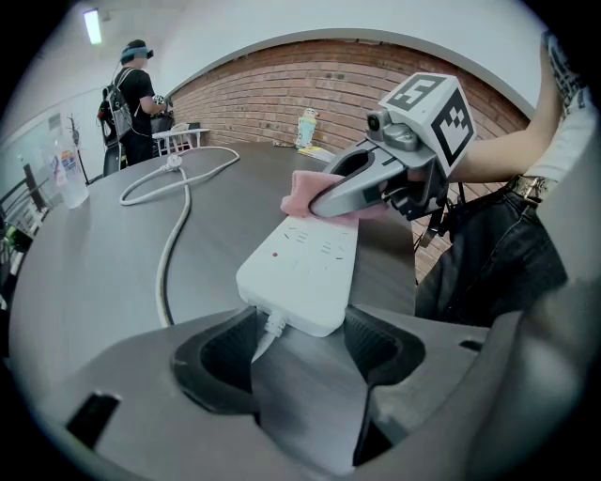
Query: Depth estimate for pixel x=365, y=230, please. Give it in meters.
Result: About 0.229 meters.
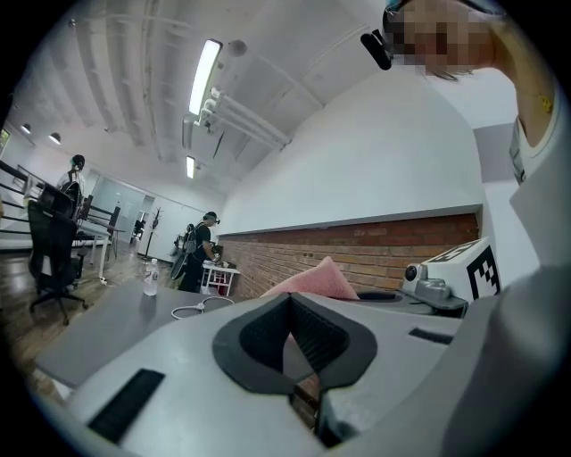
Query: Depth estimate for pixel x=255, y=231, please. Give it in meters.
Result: About 1.981 meters.
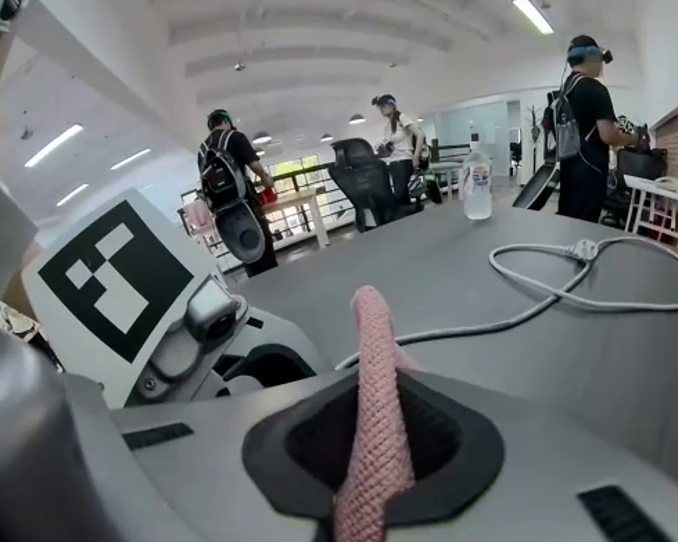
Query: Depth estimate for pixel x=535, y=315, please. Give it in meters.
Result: About 0.172 meters.
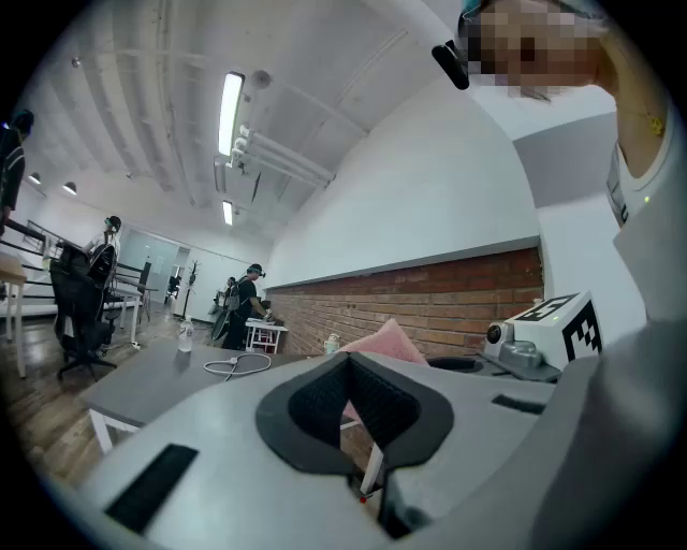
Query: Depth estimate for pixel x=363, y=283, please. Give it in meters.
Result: About 1.221 meters.
